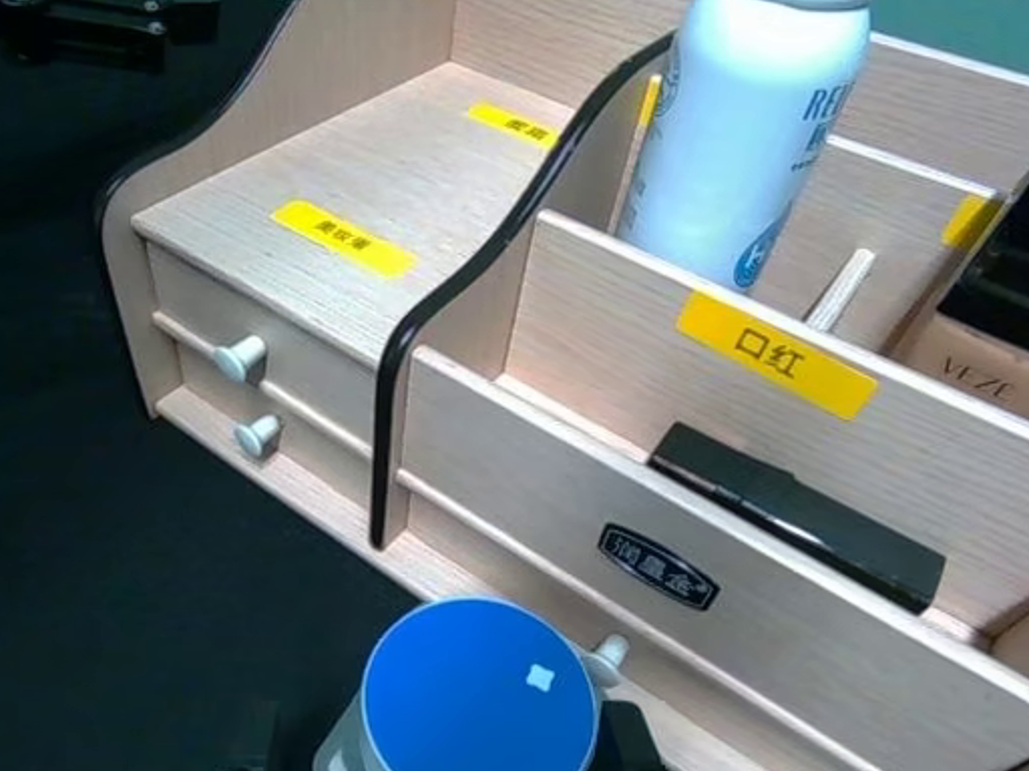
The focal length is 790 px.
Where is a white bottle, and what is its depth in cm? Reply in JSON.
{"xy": [762, 65], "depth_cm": 17.7}
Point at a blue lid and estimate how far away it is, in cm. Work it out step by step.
Pixel: (477, 695)
Edge pixels: (362, 707), (593, 707)
Size in pixels = 593 - 362 = 231 px
True size ≈ 5.2 cm
Depth = focal length · true size / size in pixels = 790 · 5.2 / 231 = 17.8 cm
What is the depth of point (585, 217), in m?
0.25
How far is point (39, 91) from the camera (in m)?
0.47
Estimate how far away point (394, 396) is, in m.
0.21
